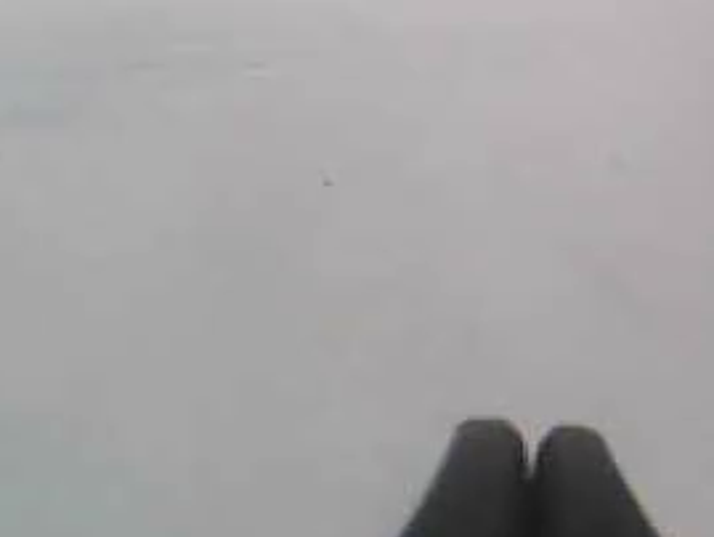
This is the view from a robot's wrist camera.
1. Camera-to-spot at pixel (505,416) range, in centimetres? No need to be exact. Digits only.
35
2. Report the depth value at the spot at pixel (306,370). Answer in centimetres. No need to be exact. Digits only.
37
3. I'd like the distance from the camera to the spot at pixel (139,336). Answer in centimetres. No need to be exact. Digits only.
38
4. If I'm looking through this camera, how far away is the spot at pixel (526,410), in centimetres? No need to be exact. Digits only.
36
